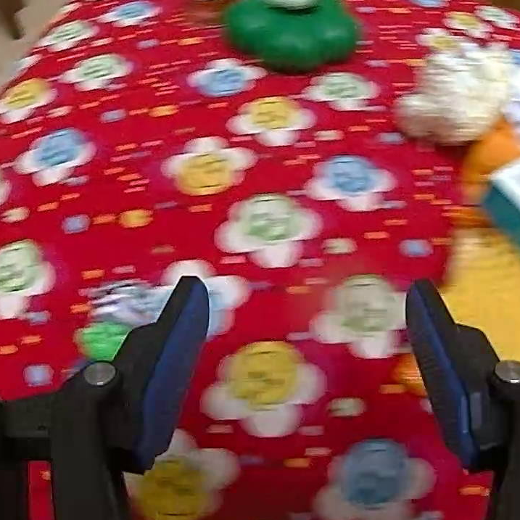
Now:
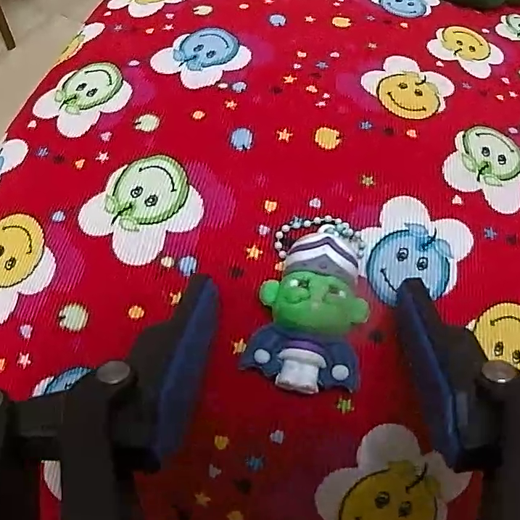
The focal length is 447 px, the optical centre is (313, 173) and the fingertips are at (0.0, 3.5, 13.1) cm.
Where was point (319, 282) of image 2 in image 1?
[115, 329]
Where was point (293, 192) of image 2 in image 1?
[107, 263]
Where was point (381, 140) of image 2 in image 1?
[177, 215]
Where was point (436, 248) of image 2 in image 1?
[211, 300]
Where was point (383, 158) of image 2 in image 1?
[177, 231]
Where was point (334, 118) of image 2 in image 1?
[144, 201]
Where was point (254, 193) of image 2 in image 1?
[81, 265]
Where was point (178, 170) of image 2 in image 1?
[33, 251]
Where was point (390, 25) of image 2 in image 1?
[206, 106]
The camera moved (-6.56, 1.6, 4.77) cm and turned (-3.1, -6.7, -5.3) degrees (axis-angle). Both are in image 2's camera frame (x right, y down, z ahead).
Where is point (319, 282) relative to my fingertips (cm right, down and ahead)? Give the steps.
Same point in image 1: (115, 329)
Lens distortion: too large to triangulate
Depth by eye ~ 11.2 cm
Right of the camera = (x - centre x) * depth / focal length = (319 - 313) * 11.2 / 447 = 0.2 cm
Down from the camera = (y - centre y) * depth / focal length = (282 - 173) * 11.2 / 447 = 2.7 cm
From the fingertips = (right, down, depth) - fingertips = (0.2, 2.7, 11.2) - (0.0, 3.5, 13.1) = (0.2, -0.8, -1.9) cm
Between the fingers? maybe
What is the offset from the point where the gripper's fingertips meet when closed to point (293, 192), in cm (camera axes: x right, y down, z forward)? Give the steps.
Same point in image 1: (107, 263)
Lens distortion: too large to triangulate
Depth by eye ~ 14.4 cm
Right of the camera = (x - centre x) * depth / focal length = (293 - 313) * 14.4 / 447 = -0.6 cm
Down from the camera = (y - centre y) * depth / focal length = (192 - 173) * 14.4 / 447 = 0.6 cm
From the fingertips = (right, down, depth) - fingertips = (-0.6, 0.6, 14.4) - (0.0, 3.5, 13.1) = (-0.6, -2.9, 1.3) cm
Between the fingers? no
